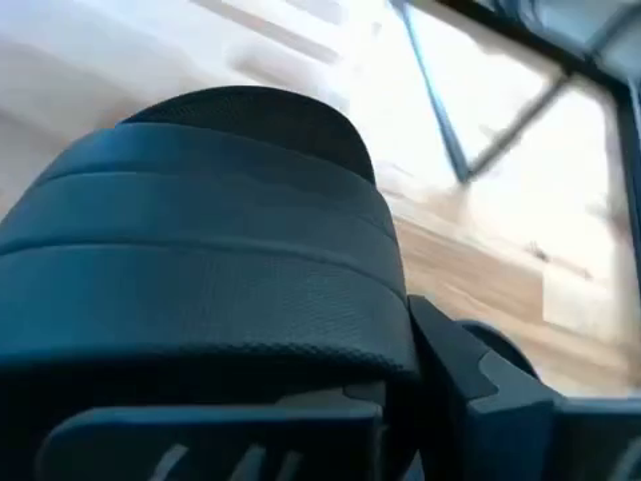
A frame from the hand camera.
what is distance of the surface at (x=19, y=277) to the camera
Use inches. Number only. 2.7
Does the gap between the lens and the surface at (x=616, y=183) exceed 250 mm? yes
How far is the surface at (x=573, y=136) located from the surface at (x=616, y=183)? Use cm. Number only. 5.5
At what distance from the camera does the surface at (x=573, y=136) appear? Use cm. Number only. 36.6
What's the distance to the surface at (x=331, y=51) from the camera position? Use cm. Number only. 32.7
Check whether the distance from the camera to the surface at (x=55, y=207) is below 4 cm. no
